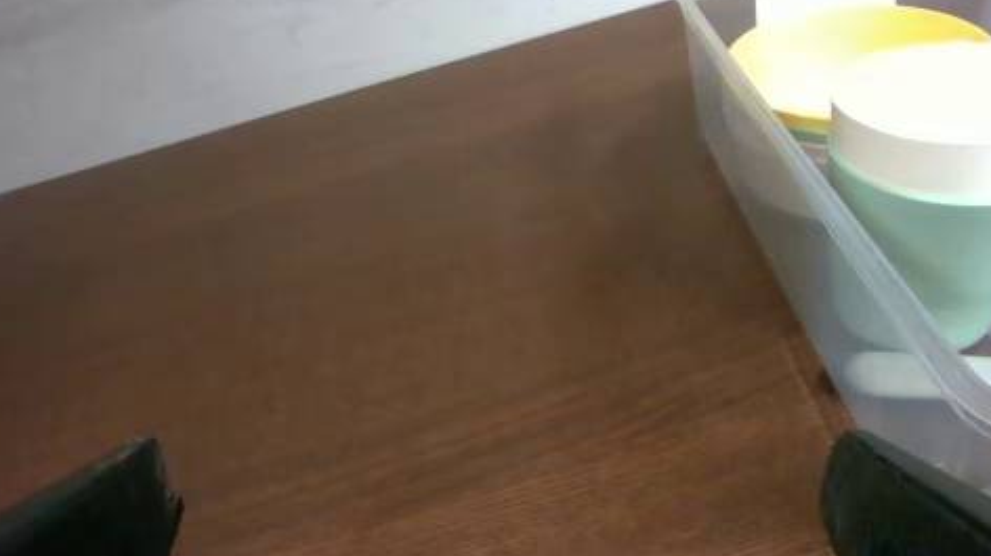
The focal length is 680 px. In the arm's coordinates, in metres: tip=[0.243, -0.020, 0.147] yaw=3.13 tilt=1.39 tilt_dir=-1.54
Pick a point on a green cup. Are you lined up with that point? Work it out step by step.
Green cup: pixel (958, 242)
Where the gripper would land if it went straight down: below the picture
Gap right in the picture ≈ 0.137 m
Gap up in the picture ≈ 0.123 m
Picture right, in the arm's axes = (cos(yaw), sin(yaw)) = (cos(3.13), sin(3.13)) = (-1.000, 0.012)
Picture up, in the arm's axes = (-sin(yaw), cos(yaw)) = (-0.012, -1.000)
Move = gap right × picture right + gap up × picture up = 0.137 × (-1.000, 0.012) + 0.123 × (-0.012, -1.000) = (-0.138, -0.121) m
New position = tip + move = (0.243, -0.020) + (-0.138, -0.121) = (0.105, -0.141) m
Distance to move = √((-0.138)² + (-0.121)²) = 0.184 m
Lined up (within 0.02 m)? 0.184 ≥ 0.02, so no
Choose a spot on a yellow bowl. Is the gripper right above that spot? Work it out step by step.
Yellow bowl: pixel (790, 53)
Where the gripper would land if it went straight down: below the picture
Gap right in the picture ≈ 0.133 m
Gap up in the picture ≈ 0.283 m
Picture right, in the arm's axes = (cos(yaw), sin(yaw)) = (cos(3.13), sin(3.13)) = (-1.000, 0.012)
Picture up, in the arm's axes = (-sin(yaw), cos(yaw)) = (-0.012, -1.000)
Move = gap right × picture right + gap up × picture up = 0.133 × (-1.000, 0.012) + 0.283 × (-0.012, -1.000) = (-0.136, -0.281) m
New position = tip + move = (0.243, -0.020) + (-0.136, -0.281) = (0.107, -0.301) m
Distance to move = √((-0.136)² + (-0.281)²) = 0.312 m
Lined up (within 0.02 m)? 0.312 ≥ 0.02, so no
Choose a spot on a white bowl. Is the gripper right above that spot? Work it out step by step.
White bowl: pixel (958, 114)
Where the gripper would land if it went straight down: below the picture
Gap right in the picture ≈ 0.143 m
Gap up in the picture ≈ 0.149 m
Picture right, in the arm's axes = (cos(yaw), sin(yaw)) = (cos(3.13), sin(3.13)) = (-1.000, 0.012)
Picture up, in the arm's axes = (-sin(yaw), cos(yaw)) = (-0.012, -1.000)
Move = gap right × picture right + gap up × picture up = 0.143 × (-1.000, 0.012) + 0.149 × (-0.012, -1.000) = (-0.145, -0.147) m
New position = tip + move = (0.243, -0.020) + (-0.145, -0.147) = (0.098, -0.167) m
Distance to move = √((-0.145)² + (-0.147)²) = 0.206 m
Lined up (within 0.02 m)? 0.206 ≥ 0.02, so no
